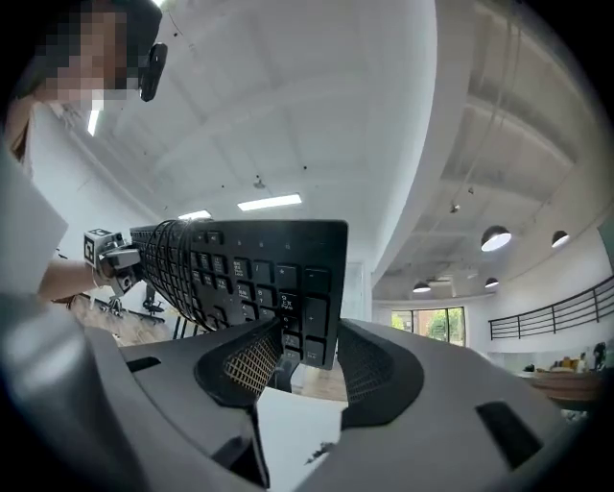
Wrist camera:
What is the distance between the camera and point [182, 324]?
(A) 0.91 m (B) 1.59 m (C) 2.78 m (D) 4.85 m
C

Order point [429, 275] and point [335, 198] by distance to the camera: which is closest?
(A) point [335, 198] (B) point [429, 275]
A

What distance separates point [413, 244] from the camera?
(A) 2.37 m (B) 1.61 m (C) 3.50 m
C

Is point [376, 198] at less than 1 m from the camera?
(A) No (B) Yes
A

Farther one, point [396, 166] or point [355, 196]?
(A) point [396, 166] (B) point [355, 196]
B

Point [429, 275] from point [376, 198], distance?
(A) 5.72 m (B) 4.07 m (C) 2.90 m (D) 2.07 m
B

